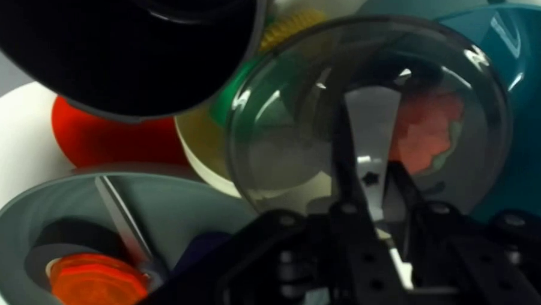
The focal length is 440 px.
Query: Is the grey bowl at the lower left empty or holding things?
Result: Holding things
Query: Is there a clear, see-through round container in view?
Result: Yes, there is a clear round container in view.
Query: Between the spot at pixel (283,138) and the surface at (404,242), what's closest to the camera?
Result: surface at (404,242)
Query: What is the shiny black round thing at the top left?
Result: It looks like a black bowl or similar round container.
